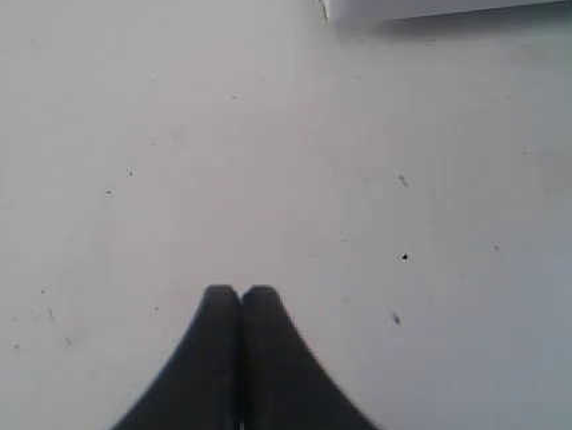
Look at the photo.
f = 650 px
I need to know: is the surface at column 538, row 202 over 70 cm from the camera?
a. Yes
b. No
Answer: b.
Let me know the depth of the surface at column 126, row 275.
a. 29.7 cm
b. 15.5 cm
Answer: a.
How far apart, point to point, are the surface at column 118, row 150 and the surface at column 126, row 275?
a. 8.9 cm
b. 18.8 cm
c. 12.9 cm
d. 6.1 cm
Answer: a.
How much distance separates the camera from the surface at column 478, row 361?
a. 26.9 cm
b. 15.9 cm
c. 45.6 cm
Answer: a.
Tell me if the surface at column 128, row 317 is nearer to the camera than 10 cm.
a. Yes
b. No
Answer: b.
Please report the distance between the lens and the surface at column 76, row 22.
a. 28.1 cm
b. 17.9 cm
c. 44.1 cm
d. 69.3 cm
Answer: c.
